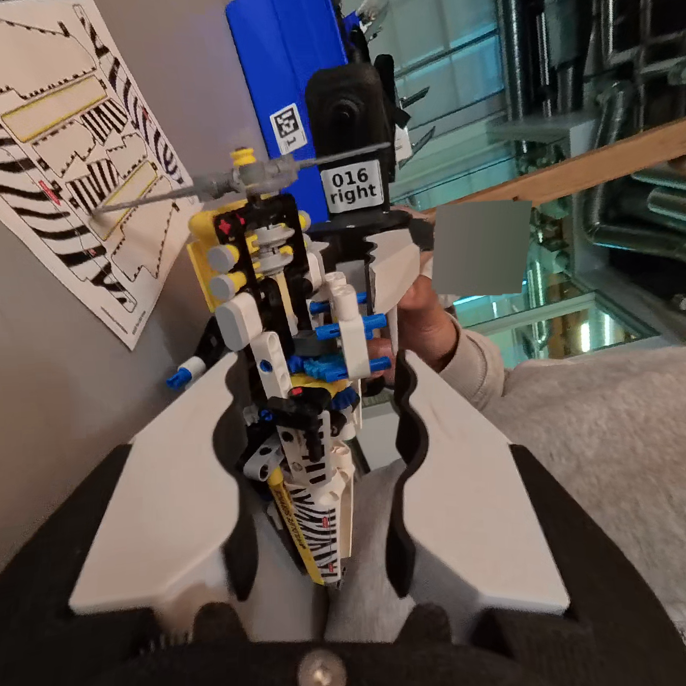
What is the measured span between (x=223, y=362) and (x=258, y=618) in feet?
0.448

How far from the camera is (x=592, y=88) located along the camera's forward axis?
13.682 ft

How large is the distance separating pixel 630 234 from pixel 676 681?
4.271 metres

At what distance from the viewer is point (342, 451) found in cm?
18.5

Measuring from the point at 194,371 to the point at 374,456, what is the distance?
10.864ft

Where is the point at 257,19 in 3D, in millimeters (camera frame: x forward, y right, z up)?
(452, -87, 312)

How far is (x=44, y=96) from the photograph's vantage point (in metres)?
0.158

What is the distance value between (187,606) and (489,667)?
4.4 centimetres

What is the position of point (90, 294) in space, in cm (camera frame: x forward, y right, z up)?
(14.5, -9.0, 1.5)

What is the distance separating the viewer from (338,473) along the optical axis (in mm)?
182

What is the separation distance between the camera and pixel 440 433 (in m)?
0.095

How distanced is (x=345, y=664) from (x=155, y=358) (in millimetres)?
149

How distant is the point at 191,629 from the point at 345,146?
274mm

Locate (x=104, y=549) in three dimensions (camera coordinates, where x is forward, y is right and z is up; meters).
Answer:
(0.063, -0.040, -0.035)

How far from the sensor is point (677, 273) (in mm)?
3395

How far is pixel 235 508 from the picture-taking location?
7.2 centimetres

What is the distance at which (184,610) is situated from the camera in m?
0.058

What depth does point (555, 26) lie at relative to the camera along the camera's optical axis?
15.078 ft
